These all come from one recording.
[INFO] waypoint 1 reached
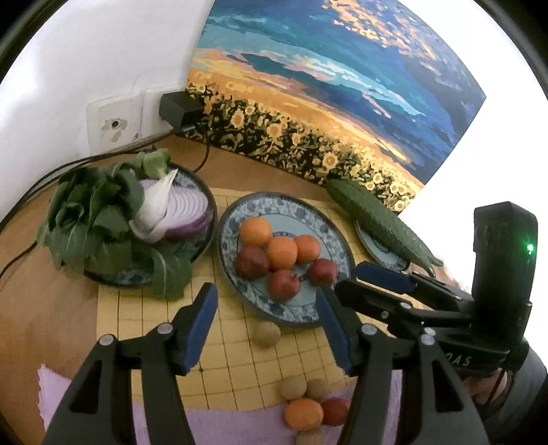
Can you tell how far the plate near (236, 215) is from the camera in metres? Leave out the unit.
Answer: 0.240
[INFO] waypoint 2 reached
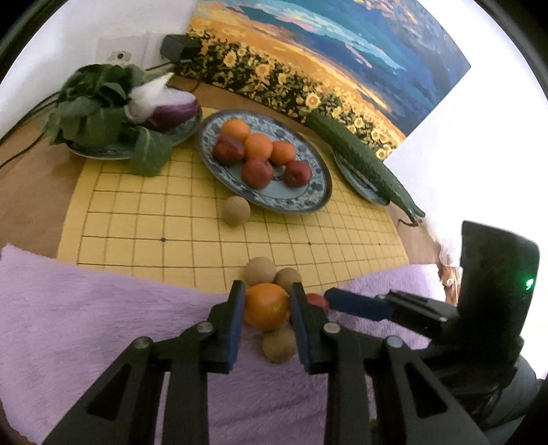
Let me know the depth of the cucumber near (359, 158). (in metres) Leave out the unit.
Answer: 0.303
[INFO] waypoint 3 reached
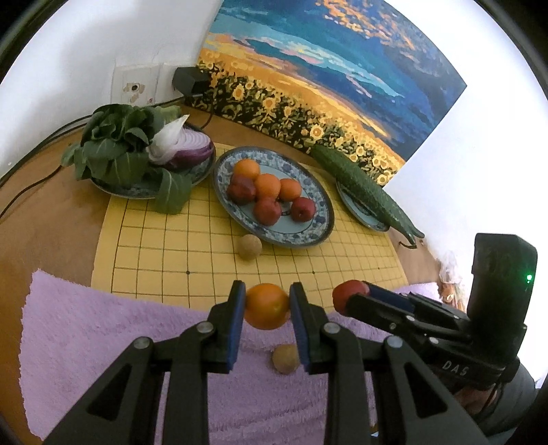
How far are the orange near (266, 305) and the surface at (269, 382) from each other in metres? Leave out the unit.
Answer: 0.088
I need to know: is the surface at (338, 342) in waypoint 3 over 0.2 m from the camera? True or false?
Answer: false
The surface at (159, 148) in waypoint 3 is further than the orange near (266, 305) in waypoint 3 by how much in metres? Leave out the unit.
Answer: 0.071
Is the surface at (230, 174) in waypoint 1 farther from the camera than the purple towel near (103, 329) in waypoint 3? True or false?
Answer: true
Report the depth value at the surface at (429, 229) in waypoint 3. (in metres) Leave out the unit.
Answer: 0.448
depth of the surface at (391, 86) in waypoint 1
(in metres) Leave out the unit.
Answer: 0.221
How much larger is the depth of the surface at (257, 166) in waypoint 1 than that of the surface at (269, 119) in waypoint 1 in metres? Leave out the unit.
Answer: 0.052
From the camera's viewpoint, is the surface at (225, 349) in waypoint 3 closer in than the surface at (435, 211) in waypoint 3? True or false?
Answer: true
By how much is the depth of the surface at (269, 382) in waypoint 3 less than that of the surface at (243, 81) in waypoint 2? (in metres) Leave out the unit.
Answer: 0.167
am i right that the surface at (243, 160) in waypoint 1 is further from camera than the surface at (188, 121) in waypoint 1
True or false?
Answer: true
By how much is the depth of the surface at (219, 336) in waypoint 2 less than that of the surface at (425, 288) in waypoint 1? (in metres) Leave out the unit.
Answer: 0.065
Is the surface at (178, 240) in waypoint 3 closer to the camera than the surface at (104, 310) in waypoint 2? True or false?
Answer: false
